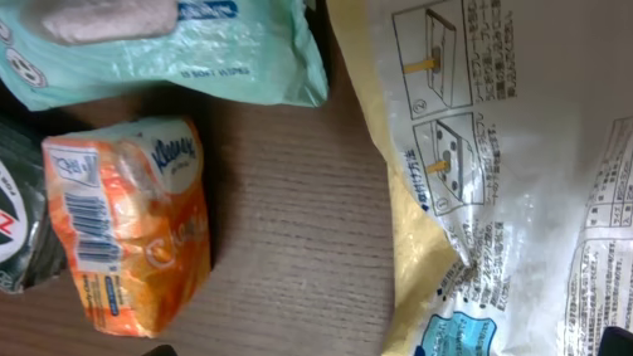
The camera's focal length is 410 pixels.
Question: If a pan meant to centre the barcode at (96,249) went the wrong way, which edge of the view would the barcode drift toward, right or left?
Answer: left

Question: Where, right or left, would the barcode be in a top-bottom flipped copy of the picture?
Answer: left

